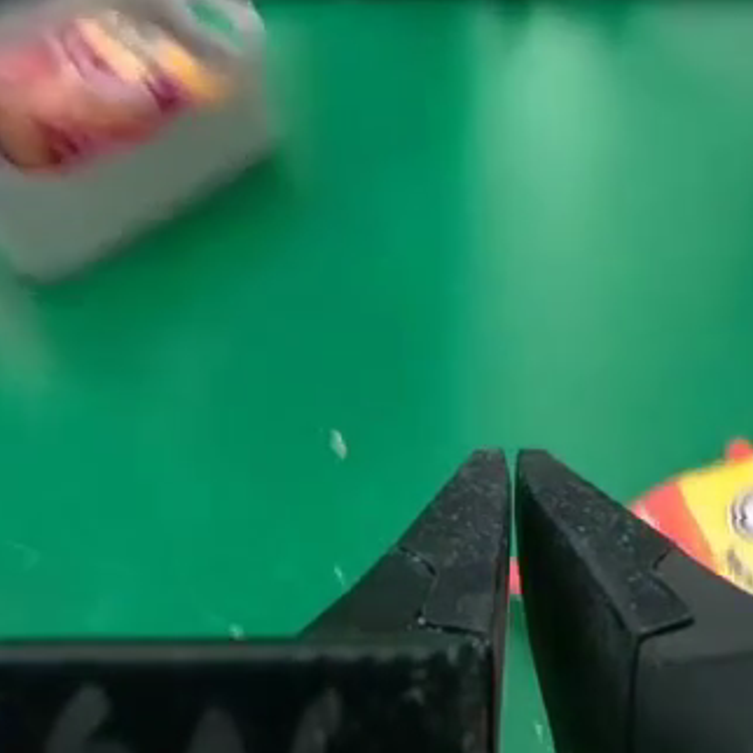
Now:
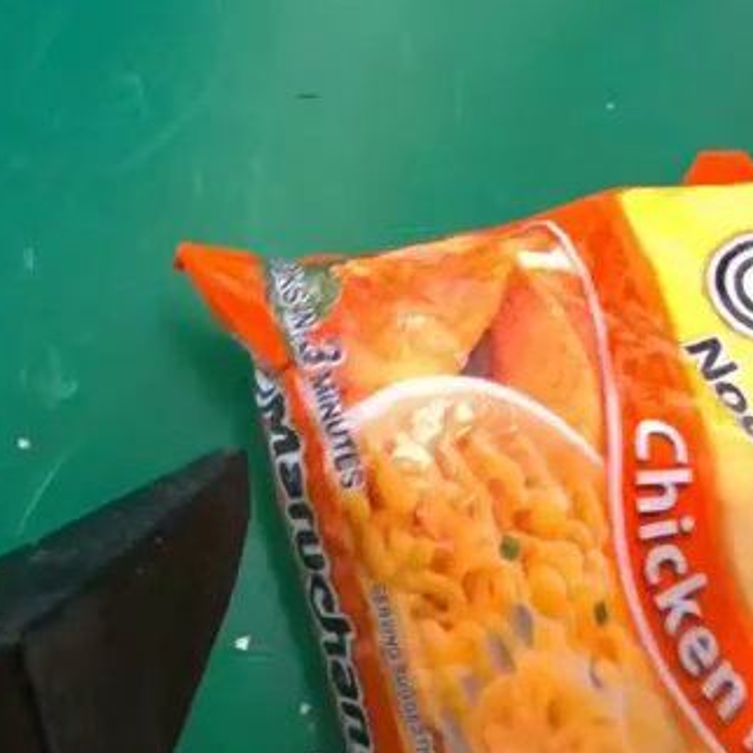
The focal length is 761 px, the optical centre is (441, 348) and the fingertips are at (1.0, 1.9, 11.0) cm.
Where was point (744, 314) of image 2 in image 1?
[747, 532]
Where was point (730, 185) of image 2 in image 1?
[739, 461]
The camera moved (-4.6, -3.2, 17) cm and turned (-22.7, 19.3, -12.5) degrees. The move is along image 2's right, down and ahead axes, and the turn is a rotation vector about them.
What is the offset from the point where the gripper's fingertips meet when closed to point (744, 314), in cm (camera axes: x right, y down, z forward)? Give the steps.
Match in image 1: (747, 532)
Lens distortion: small
With the camera's turn undone = (747, 532) rotated by (22.7, -19.3, 12.5) degrees = (460, 253)
Disparity in x = 460 - 744 = -284 px
Pixels from centre = 460 - 441 = 19 px
Depth = (focal length × move right - pixels from centre × move ahead) / disparity = (761 × (-4.6) - 19 × 17) / (-284) = (-3500.6 - 323) / (-284) = -3823.6 / (-284) = 13.5 cm
Right of the camera = (x - centre x) × depth / focal length = (744 - 441) × 13.5 / 761 = 5.4 cm
Down from the camera = (y - centre y) × depth / focal length = (314 - 348) × 13.5 / 761 = -0.6 cm
Offset = (right, down, depth) - fingertips = (5.4, -0.6, 13.5) - (1.0, 1.9, 11.0) = (4.4, -2.5, 2.5) cm
Between the fingers? no
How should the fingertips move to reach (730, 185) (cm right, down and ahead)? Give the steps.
Match in image 1: (739, 461)
Lens distortion: small
With the camera's turn undone = (739, 461) rotated by (22.7, -19.3, 12.5) degrees = (472, 189)
Disparity in x = 472 - 730 = -258 px
Pixels from centre = 472 - 441 = 31 px
Depth = (focal length × move right - pixels from centre × move ahead) / disparity = (761 × (-4.6) - 31 × 17) / (-258) = (-3500.6 - 527) / (-258) = -4027.6 / (-258) = 15.6 cm
Right of the camera = (x - centre x) × depth / focal length = (730 - 441) × 15.6 / 761 = 5.9 cm
Down from the camera = (y - centre y) × depth / focal length = (185 - 348) × 15.6 / 761 = -3.3 cm
Offset = (right, down, depth) - fingertips = (5.9, -3.3, 15.6) - (1.0, 1.9, 11.0) = (4.9, -5.2, 4.6) cm
Between the fingers? no
